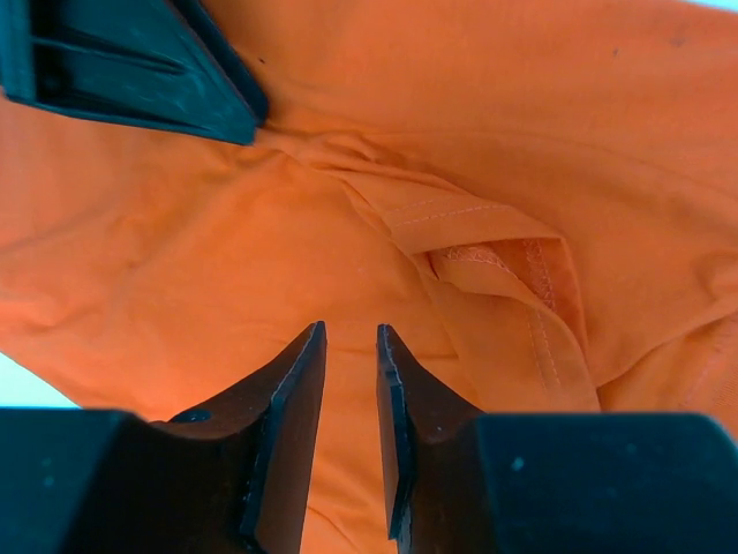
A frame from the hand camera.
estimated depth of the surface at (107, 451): 3.6 centimetres
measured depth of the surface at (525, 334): 19.2 centimetres
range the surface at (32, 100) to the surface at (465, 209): 16.5 centimetres
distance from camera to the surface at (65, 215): 26.9 centimetres
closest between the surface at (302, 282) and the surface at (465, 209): the surface at (465, 209)
